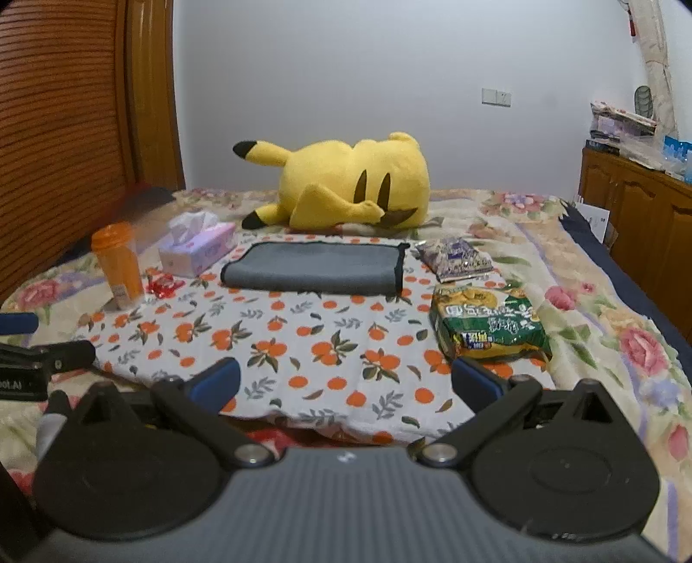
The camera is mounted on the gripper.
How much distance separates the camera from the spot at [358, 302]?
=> approx. 47.5 cm
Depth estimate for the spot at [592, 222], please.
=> approx. 130.8 cm
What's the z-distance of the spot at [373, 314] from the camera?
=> approx. 44.6 cm
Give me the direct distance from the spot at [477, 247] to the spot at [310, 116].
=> approx. 141.8 cm
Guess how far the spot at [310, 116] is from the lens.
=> approx. 166.6 cm
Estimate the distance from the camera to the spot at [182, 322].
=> approx. 42.9 cm
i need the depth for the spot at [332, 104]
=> approx. 161.2 cm
